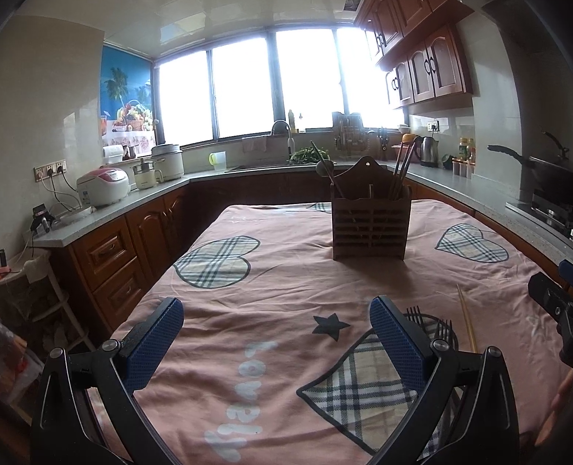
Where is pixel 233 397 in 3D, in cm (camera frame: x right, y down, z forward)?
(-4.9, 16.0, 17.3)

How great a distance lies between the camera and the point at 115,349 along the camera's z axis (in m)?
0.056

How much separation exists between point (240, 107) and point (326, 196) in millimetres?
1363

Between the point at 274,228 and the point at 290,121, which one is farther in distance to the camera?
the point at 290,121

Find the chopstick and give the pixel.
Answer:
(467, 320)

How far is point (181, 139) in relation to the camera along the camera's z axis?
2177 mm

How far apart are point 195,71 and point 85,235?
216.2cm

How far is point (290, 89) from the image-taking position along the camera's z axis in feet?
6.374

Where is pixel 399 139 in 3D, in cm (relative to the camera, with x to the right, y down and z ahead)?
(104.7, -85.0, 178.3)

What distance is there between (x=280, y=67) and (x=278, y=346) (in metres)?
2.419

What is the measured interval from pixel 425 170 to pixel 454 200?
1.817 feet

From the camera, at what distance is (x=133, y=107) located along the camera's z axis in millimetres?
1616

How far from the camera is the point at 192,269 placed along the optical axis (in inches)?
15.98

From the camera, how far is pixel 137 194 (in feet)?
3.852

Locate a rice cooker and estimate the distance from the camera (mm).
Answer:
(101, 186), 909 mm

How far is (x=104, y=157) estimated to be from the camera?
1.228 metres

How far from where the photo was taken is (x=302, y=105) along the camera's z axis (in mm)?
1990

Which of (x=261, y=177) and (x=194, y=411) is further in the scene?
(x=261, y=177)

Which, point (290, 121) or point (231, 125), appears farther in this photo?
point (231, 125)
